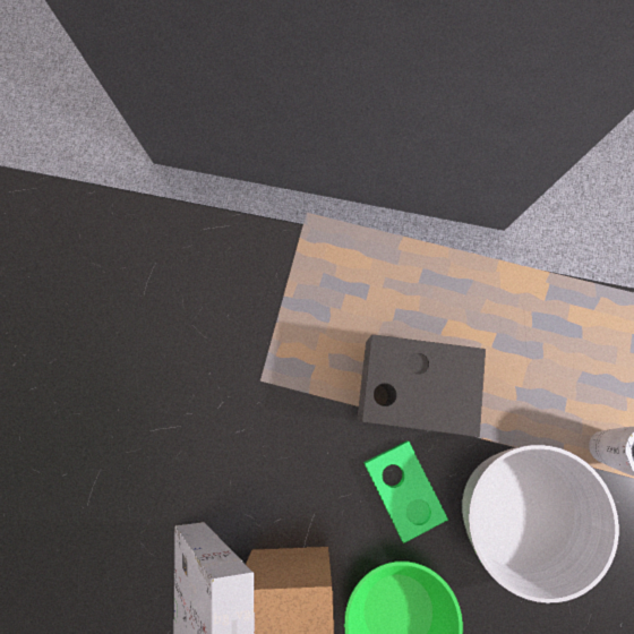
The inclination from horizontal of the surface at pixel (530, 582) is 80 degrees.
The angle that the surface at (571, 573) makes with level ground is 80 degrees.
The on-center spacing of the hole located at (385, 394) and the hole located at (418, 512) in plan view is 12.5 centimetres.
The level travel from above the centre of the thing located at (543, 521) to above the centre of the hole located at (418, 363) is 18.7 centimetres.
